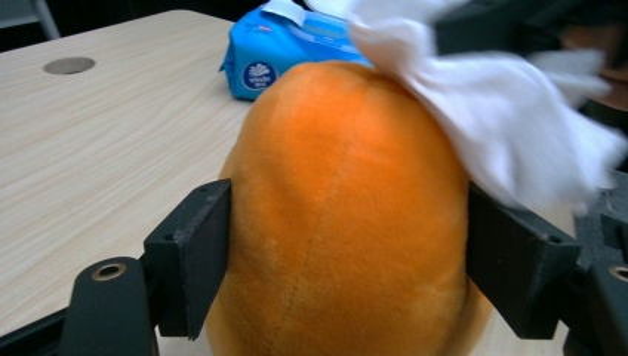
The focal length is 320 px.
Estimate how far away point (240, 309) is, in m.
0.087
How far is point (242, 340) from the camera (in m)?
0.086
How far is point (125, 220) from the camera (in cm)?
21.0
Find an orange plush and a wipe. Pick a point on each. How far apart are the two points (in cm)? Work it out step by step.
Orange plush: pixel (347, 285), depth: about 7.6 cm
Wipe: pixel (539, 155), depth: about 7.9 cm
Offset across the image: about 5.8 cm
Depth offset = 7.9 - 7.6 = 0.3 cm
Total distance = sqrt(offset across the image^2 + depth offset^2) = sqrt(5.8^2 + 0.3^2) = 5.8 cm
